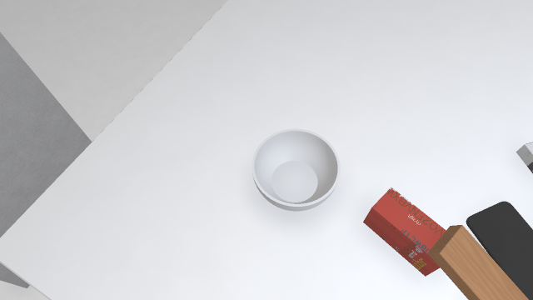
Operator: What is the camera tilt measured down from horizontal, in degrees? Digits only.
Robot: 59
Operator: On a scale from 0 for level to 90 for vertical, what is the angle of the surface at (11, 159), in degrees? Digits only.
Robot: 90
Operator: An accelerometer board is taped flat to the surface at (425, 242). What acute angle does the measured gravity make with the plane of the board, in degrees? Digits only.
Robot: 90
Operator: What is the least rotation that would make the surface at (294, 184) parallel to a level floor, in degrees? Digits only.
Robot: 0
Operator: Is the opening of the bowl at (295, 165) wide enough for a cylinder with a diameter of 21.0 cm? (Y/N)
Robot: N
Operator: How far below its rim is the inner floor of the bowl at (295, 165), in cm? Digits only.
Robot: 4.9
